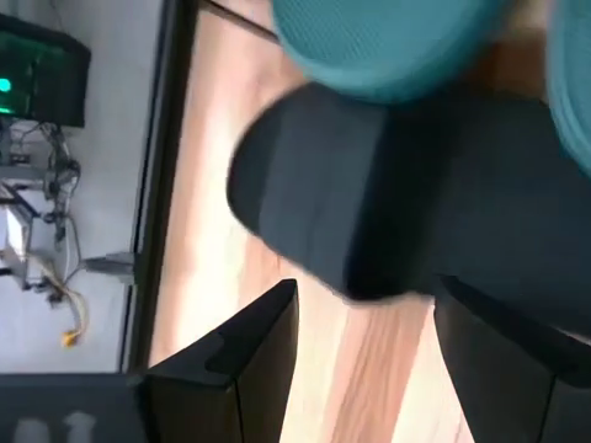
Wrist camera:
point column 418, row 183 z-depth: 155 mm
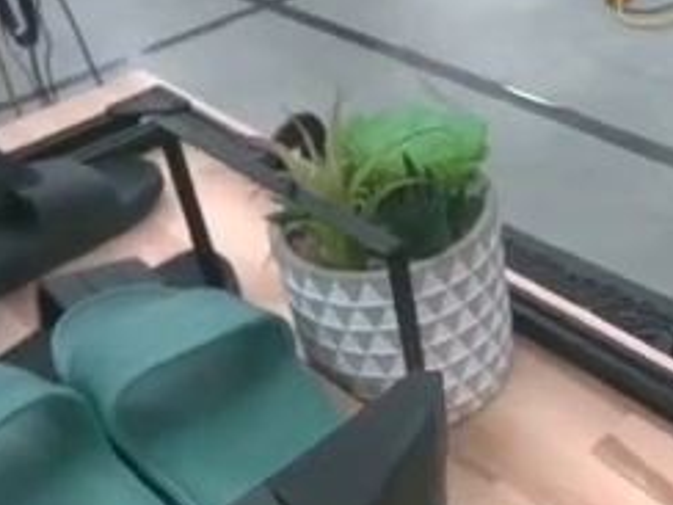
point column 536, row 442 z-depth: 518 mm
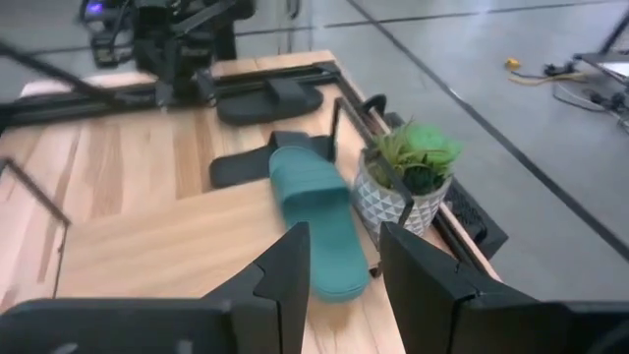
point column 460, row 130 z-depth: 2147 mm
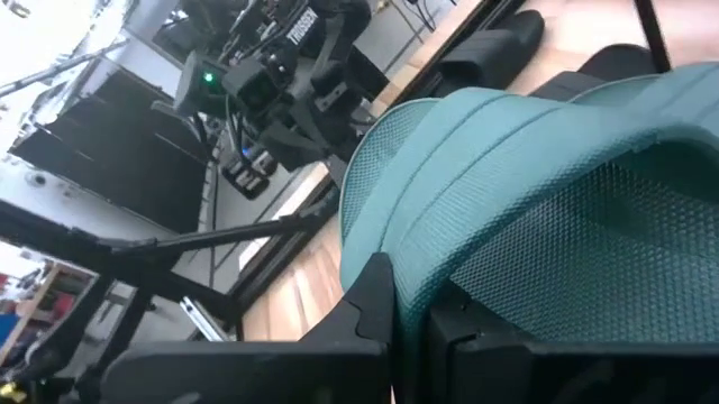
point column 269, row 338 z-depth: 566 mm
